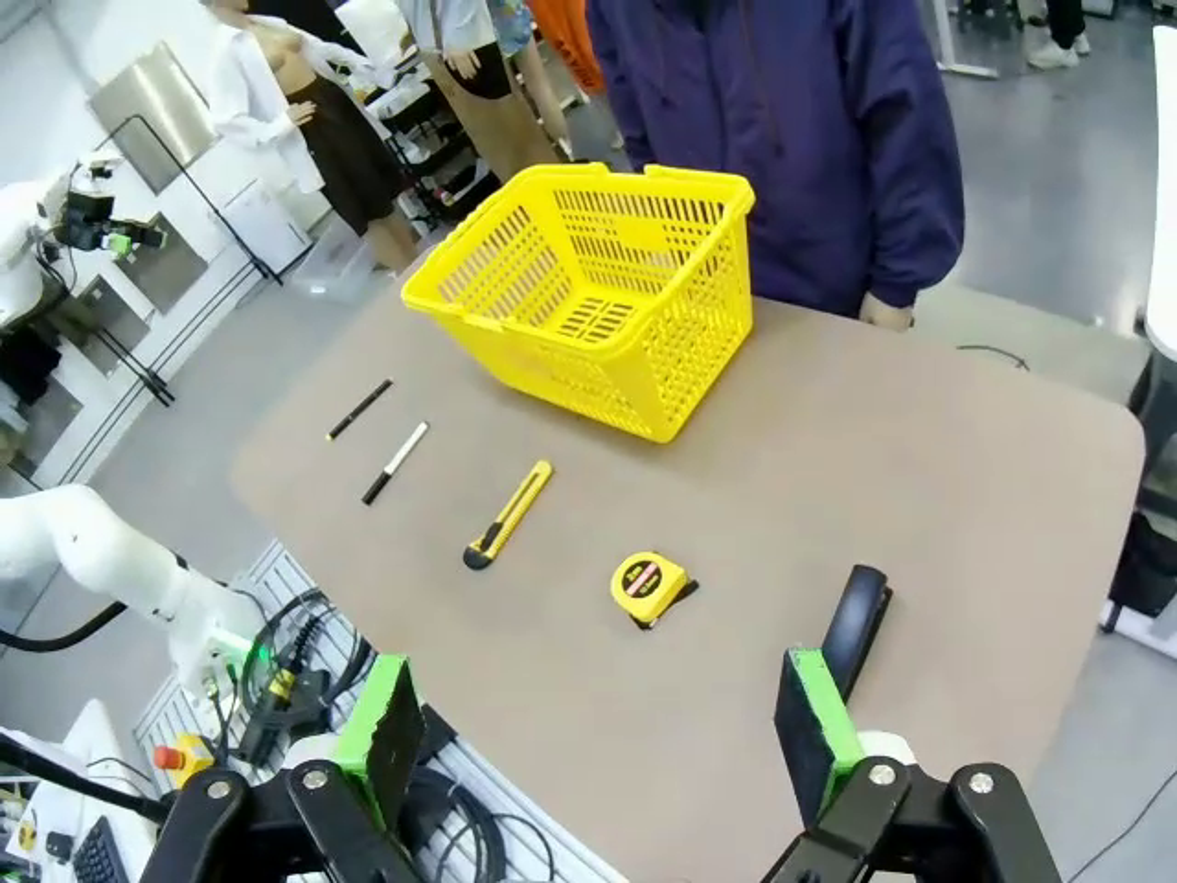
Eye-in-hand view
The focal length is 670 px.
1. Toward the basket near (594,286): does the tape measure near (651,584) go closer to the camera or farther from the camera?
farther
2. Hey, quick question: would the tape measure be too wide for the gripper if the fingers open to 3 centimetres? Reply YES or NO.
YES
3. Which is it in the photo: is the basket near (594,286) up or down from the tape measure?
up
